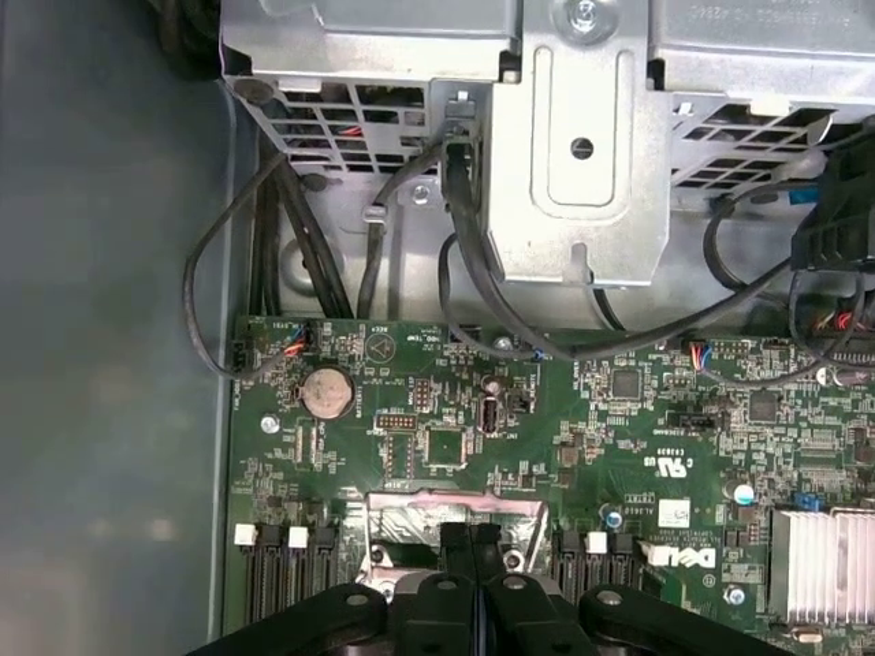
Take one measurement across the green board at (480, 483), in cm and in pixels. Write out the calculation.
True span ≈ 26.1 cm
Edge pixels: (228, 473), (858, 499)
Span in the image = √((858 − 228)² + (499 − 473)²) = 631 px
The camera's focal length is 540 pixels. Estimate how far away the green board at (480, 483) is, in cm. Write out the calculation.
Distance from the camera = focal length × true span ÷ span in the image = 540 × 26.1 ÷ 631 = 22.3 cm
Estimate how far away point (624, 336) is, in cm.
22.2
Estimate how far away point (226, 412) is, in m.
0.219
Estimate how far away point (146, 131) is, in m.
0.153
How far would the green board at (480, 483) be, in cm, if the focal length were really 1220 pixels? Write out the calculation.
Distance from the camera = focal length × true span ÷ span in the image = 1220 × 26.1 ÷ 631 = 50.5 cm
